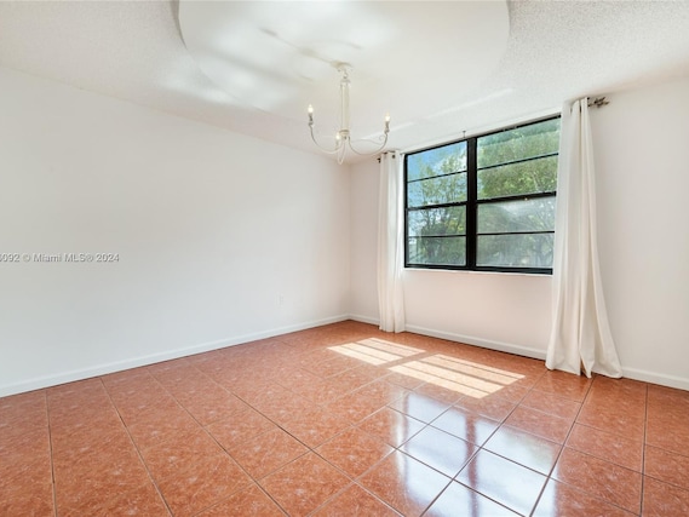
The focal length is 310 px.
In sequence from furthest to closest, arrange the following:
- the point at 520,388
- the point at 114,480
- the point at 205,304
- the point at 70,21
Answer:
the point at 205,304
the point at 520,388
the point at 70,21
the point at 114,480

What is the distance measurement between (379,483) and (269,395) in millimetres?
1279

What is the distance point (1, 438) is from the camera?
2.02 m

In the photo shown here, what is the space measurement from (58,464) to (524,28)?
3819 mm

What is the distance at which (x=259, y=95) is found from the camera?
8.24ft

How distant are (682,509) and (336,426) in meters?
1.74

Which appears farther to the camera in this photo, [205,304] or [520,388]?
[205,304]

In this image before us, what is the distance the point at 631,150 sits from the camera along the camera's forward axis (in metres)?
2.75

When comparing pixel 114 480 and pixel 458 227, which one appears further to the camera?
pixel 458 227

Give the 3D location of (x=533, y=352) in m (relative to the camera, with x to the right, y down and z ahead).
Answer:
(2.02, 1.01, 3.32)

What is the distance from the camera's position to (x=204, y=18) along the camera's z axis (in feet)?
5.67

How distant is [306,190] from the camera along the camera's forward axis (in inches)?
184

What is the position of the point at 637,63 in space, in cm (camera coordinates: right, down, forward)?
(224, -149, 235)

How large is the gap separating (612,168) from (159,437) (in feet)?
13.8

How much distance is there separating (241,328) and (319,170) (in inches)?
100

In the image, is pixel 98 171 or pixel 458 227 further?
pixel 458 227

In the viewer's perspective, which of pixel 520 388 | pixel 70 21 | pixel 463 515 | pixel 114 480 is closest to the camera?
pixel 463 515

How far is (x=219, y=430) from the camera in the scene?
2.09 m

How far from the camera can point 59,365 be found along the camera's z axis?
2808 millimetres

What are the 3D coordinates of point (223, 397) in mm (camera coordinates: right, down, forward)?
(-971, 1119, 2554)

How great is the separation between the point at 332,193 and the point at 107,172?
286 centimetres

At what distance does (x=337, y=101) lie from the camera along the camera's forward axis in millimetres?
2664

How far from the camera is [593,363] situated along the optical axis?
2894 mm
